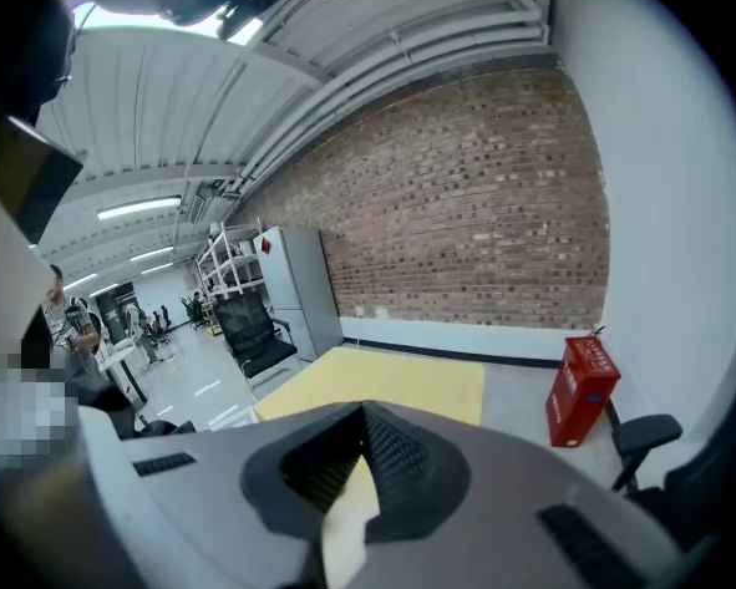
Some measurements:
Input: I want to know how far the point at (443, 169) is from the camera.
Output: 4.0 ft
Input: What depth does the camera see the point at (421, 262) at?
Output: 5.1 ft
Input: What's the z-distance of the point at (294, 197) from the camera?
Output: 6.8 ft
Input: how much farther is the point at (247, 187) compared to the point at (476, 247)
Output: 2.9 ft
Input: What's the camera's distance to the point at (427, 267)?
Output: 5.0 ft
